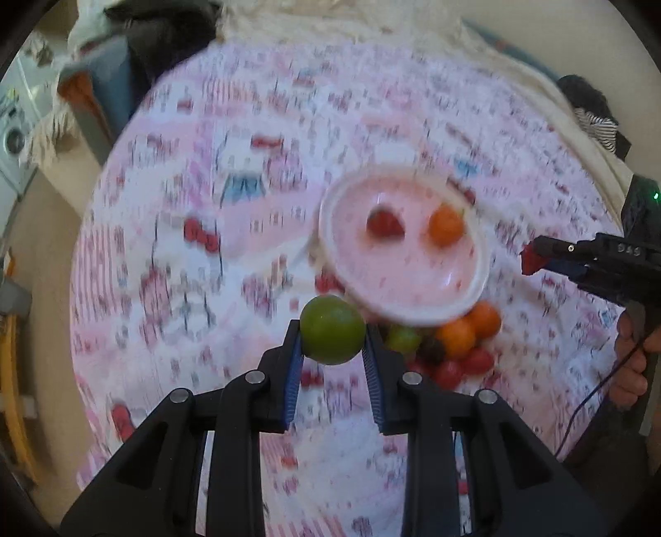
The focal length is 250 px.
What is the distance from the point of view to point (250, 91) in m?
0.352

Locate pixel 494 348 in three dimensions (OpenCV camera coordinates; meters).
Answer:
(0.176, 0.090, 0.225)

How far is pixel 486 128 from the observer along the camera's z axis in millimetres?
404

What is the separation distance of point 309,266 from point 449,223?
0.528ft

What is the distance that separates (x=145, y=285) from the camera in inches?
7.95

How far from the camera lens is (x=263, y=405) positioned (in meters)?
0.066

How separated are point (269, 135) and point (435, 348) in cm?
32.3

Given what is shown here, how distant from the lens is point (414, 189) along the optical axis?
30.4cm

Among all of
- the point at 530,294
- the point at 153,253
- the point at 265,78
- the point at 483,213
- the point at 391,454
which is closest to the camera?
the point at 391,454

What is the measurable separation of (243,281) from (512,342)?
0.977 ft

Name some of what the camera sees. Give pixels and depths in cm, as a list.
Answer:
- red strawberry (385, 222): 25.5 cm
- white plate (331, 231): 25.1 cm
- small orange fruit (445, 225): 26.2 cm

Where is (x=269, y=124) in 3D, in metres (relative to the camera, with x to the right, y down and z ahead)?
(-0.091, -0.204, 0.321)

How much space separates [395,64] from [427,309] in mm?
628

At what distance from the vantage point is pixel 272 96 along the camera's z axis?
357 mm

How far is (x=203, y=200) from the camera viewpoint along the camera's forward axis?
243 millimetres

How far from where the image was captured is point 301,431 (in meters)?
0.173

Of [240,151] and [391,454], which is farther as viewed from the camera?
[240,151]

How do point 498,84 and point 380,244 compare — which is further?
point 498,84
